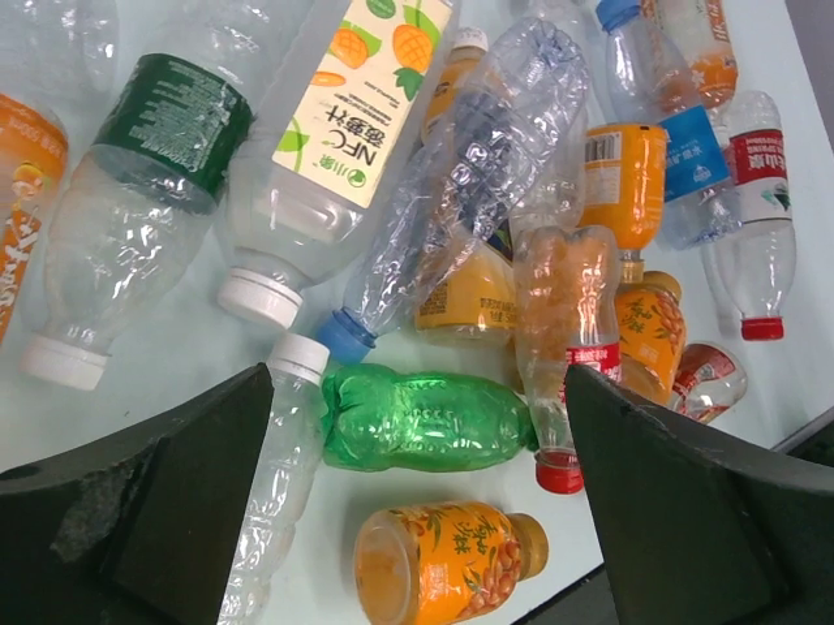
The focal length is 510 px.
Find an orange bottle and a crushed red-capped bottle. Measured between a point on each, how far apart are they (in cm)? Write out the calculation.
Orange bottle: pixel (445, 563), depth: about 25.9 cm
Crushed red-capped bottle: pixel (566, 267), depth: about 28.7 cm
Gap in the image plane: about 16.9 cm
Depth gap = 28.7 - 25.9 = 2.8 cm
Distance = sqrt(gap in the image plane^2 + depth gap^2) = sqrt(16.9^2 + 2.8^2) = 17.1 cm
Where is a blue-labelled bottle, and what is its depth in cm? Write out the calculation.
Pixel: (490, 146)
Opposite edges: (342, 362), (567, 35)
Size in the image = sqrt((567 - 342)^2 + (362 - 35)^2) = 397 px
Actual size: about 22.3 cm
Depth = focal length * actual size / size in the image = 510 * 22.3 / 397 = 28.6 cm
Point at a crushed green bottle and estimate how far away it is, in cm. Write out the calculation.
Pixel: (421, 422)
Opposite edges: (324, 417), (529, 420)
Size in the image = sqrt((529 - 324)^2 + (420 - 417)^2) = 205 px
Actual size: about 12.6 cm
Depth = focal length * actual size / size in the image = 510 * 12.6 / 205 = 31.3 cm
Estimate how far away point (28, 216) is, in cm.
22.9
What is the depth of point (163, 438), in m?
0.091
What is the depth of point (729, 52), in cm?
43.8
